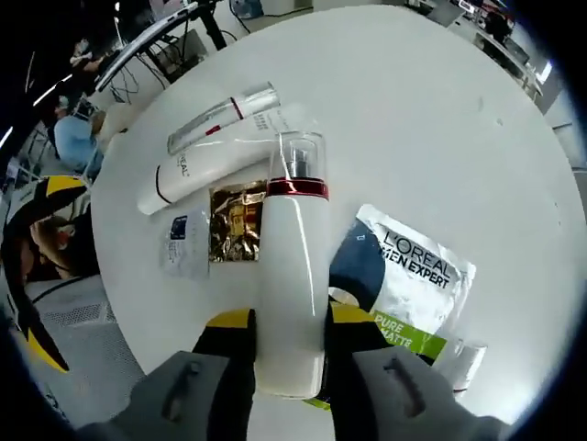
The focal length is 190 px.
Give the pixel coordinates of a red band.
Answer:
[237, 108]

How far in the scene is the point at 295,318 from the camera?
87mm

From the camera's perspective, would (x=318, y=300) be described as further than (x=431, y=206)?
No

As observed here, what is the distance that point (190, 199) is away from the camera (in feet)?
0.550

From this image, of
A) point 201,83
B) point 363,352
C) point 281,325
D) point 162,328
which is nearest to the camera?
point 363,352

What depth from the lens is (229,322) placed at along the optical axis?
85 millimetres

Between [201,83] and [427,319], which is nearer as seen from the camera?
[427,319]

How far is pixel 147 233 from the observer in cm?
17.2

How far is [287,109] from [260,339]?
18.9 cm

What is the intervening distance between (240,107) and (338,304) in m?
0.178

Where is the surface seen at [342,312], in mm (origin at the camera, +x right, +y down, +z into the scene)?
(27, 48, 91)

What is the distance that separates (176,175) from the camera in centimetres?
14.5

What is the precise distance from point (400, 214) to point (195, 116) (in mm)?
254

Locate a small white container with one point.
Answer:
(463, 363)

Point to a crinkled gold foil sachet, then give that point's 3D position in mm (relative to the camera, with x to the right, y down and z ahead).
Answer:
[237,223], at (-43, 2, 151)

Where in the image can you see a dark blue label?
(179, 227)

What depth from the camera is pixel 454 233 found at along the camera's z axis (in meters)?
0.116

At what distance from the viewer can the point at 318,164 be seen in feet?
0.387

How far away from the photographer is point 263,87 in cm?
15.6

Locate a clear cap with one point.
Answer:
[298,154]

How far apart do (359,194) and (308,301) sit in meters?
0.090

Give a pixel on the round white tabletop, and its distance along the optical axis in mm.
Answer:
[440, 118], 144 mm

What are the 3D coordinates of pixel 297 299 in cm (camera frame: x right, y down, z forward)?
(0.3, 3.9, 8.9)
